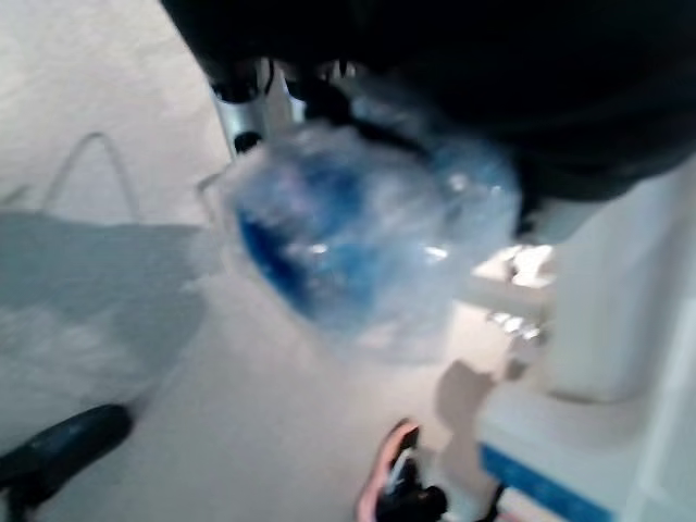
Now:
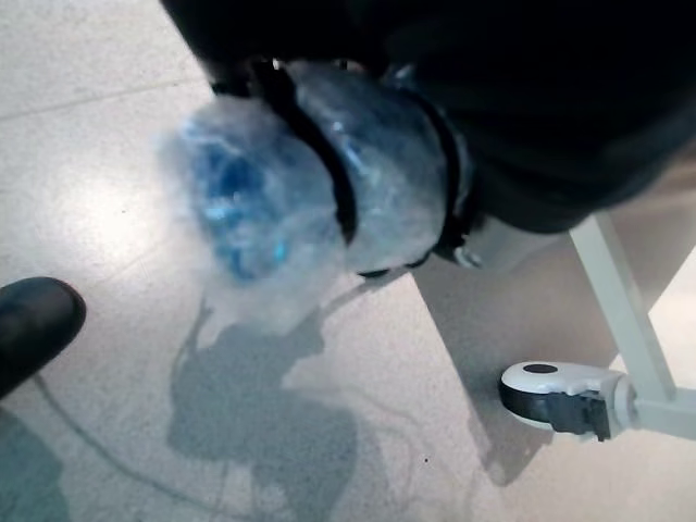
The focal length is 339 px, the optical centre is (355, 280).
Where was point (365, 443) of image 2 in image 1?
[219, 295]
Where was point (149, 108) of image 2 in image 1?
out of view
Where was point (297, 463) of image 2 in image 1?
[159, 305]
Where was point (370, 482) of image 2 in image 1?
[221, 322]
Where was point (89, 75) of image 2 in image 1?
out of view
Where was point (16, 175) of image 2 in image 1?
out of view
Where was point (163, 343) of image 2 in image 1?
[24, 195]
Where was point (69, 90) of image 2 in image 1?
out of view
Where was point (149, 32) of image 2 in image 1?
out of view
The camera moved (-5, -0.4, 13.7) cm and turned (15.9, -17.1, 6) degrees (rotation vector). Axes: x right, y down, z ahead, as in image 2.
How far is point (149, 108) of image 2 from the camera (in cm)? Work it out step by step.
Match in image 1: out of view, so can't triangulate
Depth by eye ~ 37.7 cm
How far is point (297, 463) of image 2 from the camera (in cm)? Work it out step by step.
Match in image 1: (159, 305)
Lens distortion: small
With the camera's turn undone = (159, 305) rotated by (-15.9, 17.1, -6) degrees = (278, 411)
Disparity in y = 411 - 463 = -52 px
Pixels from centre = 411 - 280 = 131 px
Depth = (focal length * move down - pixels from centre * move ahead) / disparity = (339 * (-0.4) - 131 * 13.7) / (-52) = (-135.6 - 1794.7) / (-52) = -1930.3 / (-52) = 37.1 cm
